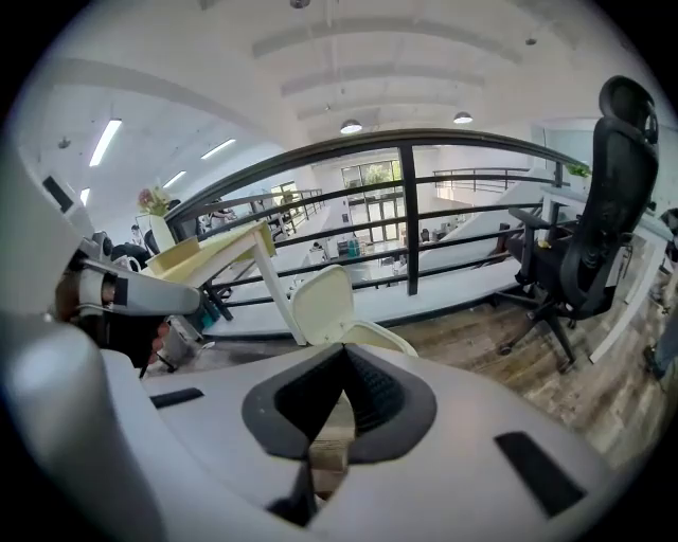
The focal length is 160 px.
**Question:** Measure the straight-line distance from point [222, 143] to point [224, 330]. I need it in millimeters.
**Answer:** About 4815 mm.

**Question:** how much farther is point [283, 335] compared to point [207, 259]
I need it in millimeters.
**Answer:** by 644 mm

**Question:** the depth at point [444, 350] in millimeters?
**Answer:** 678 mm or so.

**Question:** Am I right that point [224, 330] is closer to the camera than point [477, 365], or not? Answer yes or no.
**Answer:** no

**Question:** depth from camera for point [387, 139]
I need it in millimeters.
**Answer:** 555 mm from the camera.

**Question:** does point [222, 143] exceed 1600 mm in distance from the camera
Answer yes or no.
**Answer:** yes

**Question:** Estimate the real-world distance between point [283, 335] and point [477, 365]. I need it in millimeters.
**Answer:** Estimated: 1114 mm.

